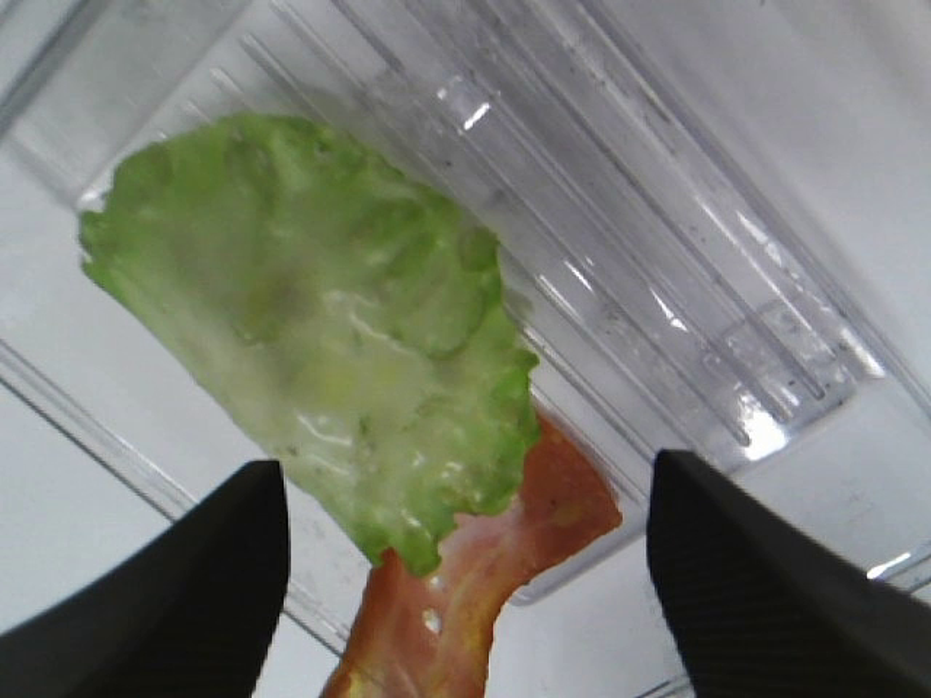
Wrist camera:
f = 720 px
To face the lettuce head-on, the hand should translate 2.9 cm left and 2.5 cm up.
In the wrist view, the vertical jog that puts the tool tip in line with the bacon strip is 6.7 cm down.
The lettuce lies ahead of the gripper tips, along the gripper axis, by 4.1 cm.
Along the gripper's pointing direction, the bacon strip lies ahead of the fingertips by 4.0 cm.
